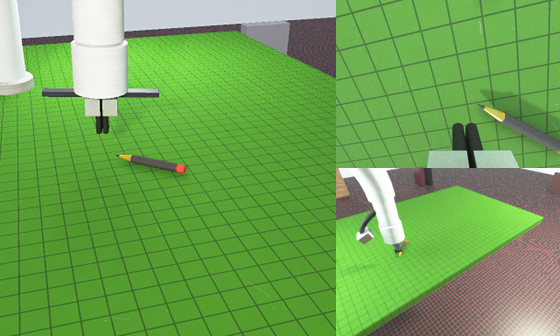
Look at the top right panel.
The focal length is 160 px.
Input: how far away is pixel (341, 106) from the pen at (524, 128)
Round it.
Output: approx 16 cm
Input: depth of the pen at (524, 128)
Round it.
Output: Approximately 13 cm.
Input: Say whether pixel (533, 98) is located less than 30 cm from the camera that shot this.
Output: yes
Input: How much distance separates the camera from pixel (434, 32)? Round it.
Output: It's about 11 cm away.
Input: What depth does the camera see pixel (493, 124) at? Round it.
Output: Approximately 14 cm.
Input: does pixel (490, 115) exceed 20 cm in distance from the camera
Output: no
